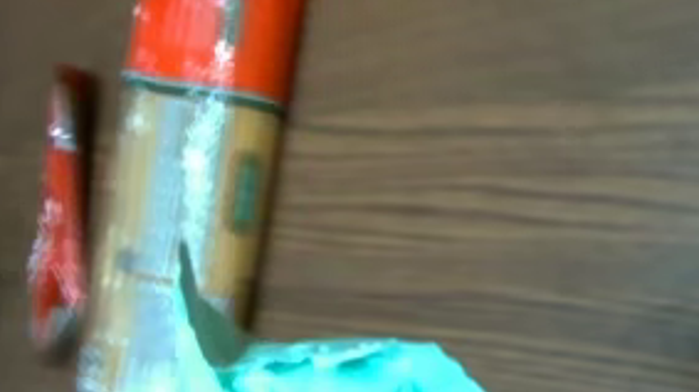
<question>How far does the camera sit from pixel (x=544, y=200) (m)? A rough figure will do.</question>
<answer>0.28 meters</answer>
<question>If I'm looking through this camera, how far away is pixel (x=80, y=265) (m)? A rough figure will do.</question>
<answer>0.43 meters</answer>
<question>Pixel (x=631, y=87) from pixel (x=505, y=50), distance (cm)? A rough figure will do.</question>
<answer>5 centimeters</answer>
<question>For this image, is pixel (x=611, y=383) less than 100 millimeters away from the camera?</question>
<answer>no</answer>
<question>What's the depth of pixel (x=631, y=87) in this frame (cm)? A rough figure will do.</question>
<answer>26 centimeters</answer>
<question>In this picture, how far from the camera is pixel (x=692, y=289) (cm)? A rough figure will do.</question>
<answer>24 centimeters</answer>
